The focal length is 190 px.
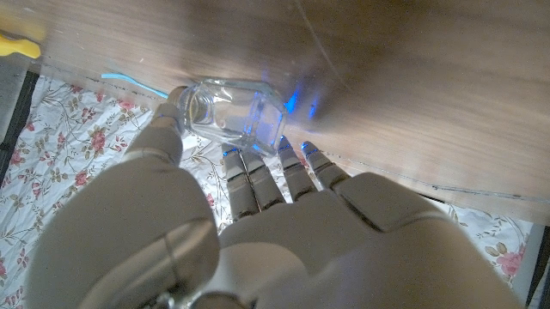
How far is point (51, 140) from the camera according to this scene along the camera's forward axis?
64.6cm

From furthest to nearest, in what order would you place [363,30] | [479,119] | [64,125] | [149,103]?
[64,125] → [149,103] → [479,119] → [363,30]

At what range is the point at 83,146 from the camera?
63.2cm

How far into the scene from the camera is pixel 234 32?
3.05 inches

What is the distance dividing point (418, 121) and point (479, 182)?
151 millimetres

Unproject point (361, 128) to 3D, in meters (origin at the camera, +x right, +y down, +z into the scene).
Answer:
(0.066, -0.020, 0.140)

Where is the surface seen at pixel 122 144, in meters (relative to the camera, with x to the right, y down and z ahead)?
(-0.478, -0.042, 0.619)

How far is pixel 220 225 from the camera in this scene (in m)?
0.567

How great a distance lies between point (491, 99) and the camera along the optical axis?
6.7 centimetres

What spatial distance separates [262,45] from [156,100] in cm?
34.6

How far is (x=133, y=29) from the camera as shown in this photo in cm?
10.4

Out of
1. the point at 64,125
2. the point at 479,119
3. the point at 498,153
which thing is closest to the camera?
the point at 479,119

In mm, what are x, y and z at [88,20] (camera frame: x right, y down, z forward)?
(-105, -74, 111)

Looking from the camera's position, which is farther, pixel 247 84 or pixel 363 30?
pixel 247 84

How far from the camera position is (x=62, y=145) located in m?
0.641

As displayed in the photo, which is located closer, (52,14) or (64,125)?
(52,14)

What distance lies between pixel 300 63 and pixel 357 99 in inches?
1.44

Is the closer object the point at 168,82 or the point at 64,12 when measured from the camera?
the point at 64,12

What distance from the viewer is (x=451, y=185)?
245 millimetres

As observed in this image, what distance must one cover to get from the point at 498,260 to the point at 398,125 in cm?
61.7

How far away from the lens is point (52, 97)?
25.66 inches

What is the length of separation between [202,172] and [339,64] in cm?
56.7

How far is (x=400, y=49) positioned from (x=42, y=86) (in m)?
1.033
